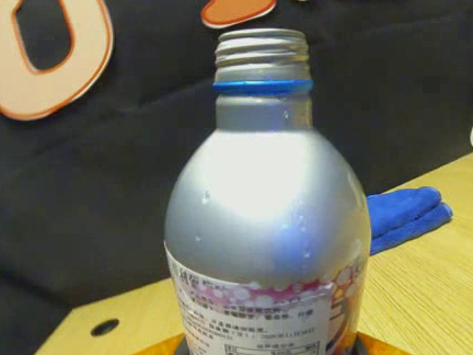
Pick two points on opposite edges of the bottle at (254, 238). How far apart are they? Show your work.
Real size ≈ 5.8 cm
Opposite edges: (165, 224), (366, 257)
Size in the image = sqrt((366 - 165)^2 + (257 - 224)^2) = 204 px
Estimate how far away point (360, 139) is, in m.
0.574
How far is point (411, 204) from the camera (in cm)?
43.9
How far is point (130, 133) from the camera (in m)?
0.518
